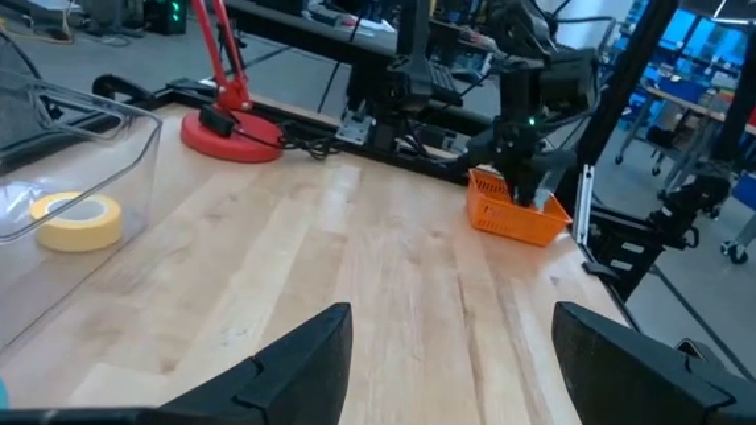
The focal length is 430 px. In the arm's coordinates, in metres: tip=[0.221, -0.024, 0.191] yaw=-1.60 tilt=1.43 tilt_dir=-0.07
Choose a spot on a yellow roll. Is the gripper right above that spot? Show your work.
Yellow roll: pixel (75, 221)
Spot straight below the gripper: below the image
Offset right in the image ≈ -0.260 m
Offset up in the image ≈ 0.237 m
Image right, in the arm's axes = (cos(yaw), sin(yaw)) = (cos(-1.60), sin(-1.60)) = (-0.029, -1.000)
Image up, in the arm's axes = (-sin(yaw), cos(yaw)) = (1.000, -0.029)
Move = offset right × image right + offset up × image up = -0.260 × (-0.029, -1.000) + 0.237 × (1.000, -0.029) = (0.245, 0.253) m
New position = tip + move = (0.221, -0.024) + (0.245, 0.253) = (0.466, 0.229) m
Length of the move = √(0.245² + 0.253²) = 0.352 m
Lined up (within 0.02 m)? 0.352 ≥ 0.02, so no
